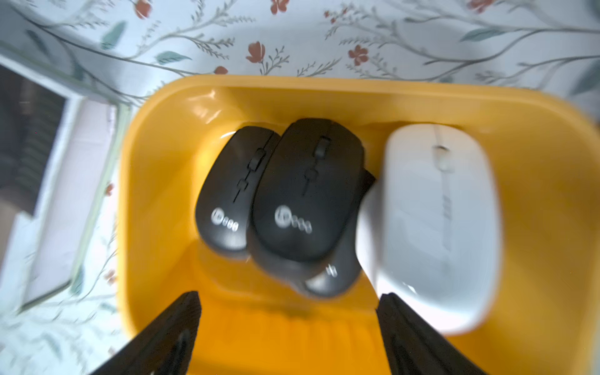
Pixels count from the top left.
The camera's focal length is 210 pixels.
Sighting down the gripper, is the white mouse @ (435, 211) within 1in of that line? No
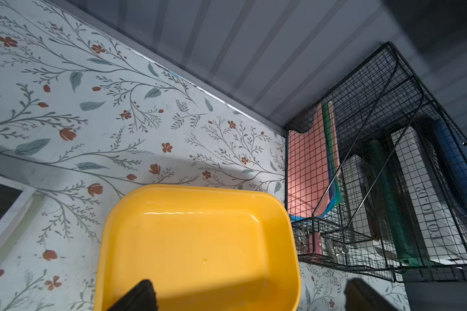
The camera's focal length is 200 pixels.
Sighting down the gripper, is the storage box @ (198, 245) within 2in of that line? No
